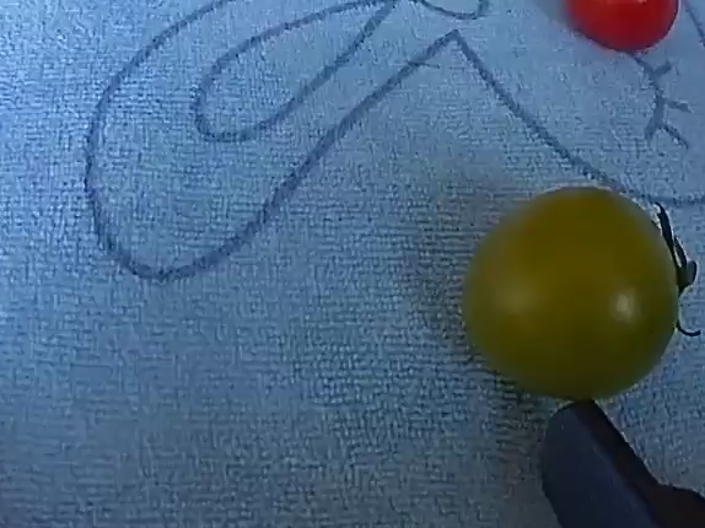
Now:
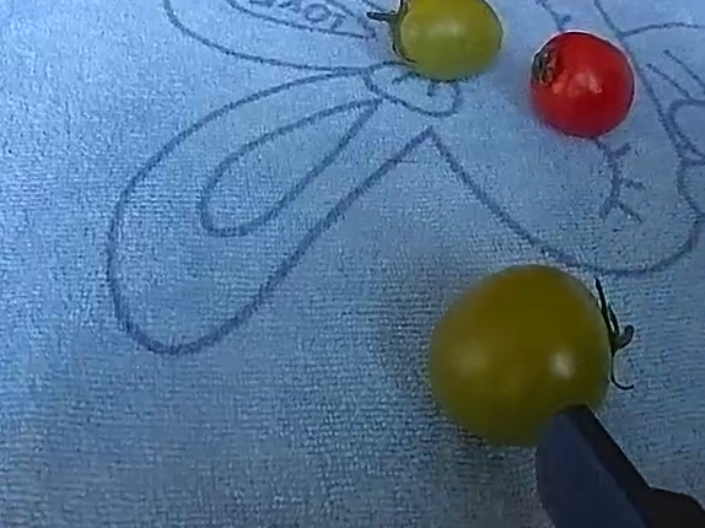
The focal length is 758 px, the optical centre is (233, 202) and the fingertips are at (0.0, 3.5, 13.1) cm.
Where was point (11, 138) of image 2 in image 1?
out of view
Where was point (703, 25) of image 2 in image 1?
out of view
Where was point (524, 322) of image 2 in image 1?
[577, 253]
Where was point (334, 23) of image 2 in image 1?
out of view
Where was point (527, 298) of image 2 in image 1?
[580, 226]
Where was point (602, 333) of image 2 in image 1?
[668, 268]
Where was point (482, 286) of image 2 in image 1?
[525, 210]
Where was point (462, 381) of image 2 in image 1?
[505, 321]
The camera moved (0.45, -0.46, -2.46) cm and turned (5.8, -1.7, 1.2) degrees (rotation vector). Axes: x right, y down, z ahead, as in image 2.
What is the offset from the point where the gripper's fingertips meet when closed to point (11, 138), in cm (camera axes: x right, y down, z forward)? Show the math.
Same point in image 1: out of view, so can't triangulate
Depth ≈ 20.0 cm
Right of the camera = (x − centre x) × depth / focal length = (11 − 233) × 20.0 / 758 = -5.9 cm
Down from the camera = (y − centre y) × depth / focal length = (138 − 202) × 20.0 / 758 = -1.7 cm
From the fingertips = (right, down, depth) − fingertips = (-5.9, -1.7, 20.0) − (0.0, 3.5, 13.1) = (-5.9, -5.2, 6.9) cm
Between the fingers? no
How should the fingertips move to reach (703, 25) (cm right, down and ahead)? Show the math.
Same point in image 1: out of view, so can't triangulate
Depth ≈ 22.8 cm
Right of the camera ≈ 16.8 cm
Down from the camera ≈ -6.3 cm
From the fingertips = (right, down, depth) − fingertips = (16.8, -6.3, 22.8) − (0.0, 3.5, 13.1) = (16.8, -9.8, 9.7) cm
Between the fingers? no
